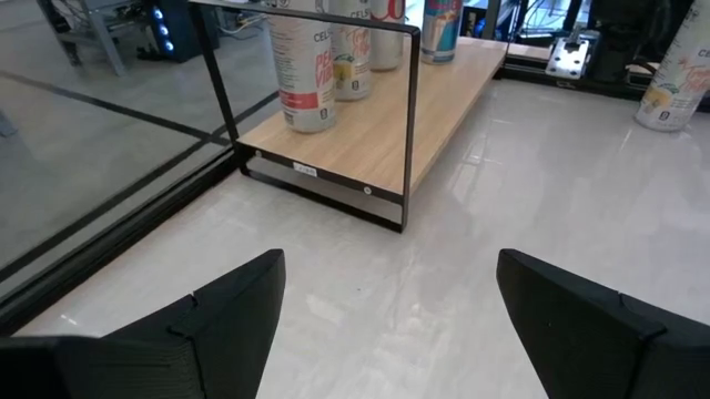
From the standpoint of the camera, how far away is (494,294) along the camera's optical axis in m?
0.293

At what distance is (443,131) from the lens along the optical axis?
395 mm

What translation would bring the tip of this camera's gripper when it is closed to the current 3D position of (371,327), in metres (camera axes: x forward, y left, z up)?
(0.164, 0.000, -0.075)

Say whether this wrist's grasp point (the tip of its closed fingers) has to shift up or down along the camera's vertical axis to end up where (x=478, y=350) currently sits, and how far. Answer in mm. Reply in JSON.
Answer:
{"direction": "down", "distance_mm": 87}

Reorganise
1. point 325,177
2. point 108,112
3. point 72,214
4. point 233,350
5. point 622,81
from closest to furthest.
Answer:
point 233,350 → point 325,177 → point 622,81 → point 72,214 → point 108,112

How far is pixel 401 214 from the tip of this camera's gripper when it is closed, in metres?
0.223

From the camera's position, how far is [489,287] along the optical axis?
29.8cm

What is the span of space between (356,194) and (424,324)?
0.132 meters

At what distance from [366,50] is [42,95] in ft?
10.377

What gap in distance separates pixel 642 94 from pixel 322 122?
482 millimetres

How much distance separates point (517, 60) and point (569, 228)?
1.292 feet

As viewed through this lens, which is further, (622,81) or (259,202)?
(622,81)

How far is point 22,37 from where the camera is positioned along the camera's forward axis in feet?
9.383

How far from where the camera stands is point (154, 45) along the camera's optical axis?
299.6 cm

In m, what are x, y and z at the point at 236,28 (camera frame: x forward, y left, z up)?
(3.645, 1.241, 1.794)

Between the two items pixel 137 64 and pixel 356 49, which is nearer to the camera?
pixel 356 49

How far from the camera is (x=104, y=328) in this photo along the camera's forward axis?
0.279 meters

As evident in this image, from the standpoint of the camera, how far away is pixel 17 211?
64.55 inches

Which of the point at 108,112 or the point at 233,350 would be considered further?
the point at 108,112

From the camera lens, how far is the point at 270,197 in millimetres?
391

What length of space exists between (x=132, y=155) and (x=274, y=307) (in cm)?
227.2

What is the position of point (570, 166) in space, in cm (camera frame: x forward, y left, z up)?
(41.8, -24.9, 4.3)

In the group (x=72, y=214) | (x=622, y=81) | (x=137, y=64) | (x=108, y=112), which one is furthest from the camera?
(x=137, y=64)

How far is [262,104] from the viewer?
231.1 centimetres

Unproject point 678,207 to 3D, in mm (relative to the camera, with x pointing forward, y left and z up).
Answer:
(360, -324, -4)

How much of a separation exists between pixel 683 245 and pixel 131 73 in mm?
3515

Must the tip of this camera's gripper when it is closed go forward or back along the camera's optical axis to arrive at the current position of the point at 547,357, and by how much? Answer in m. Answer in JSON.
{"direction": "back", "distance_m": 0.026}
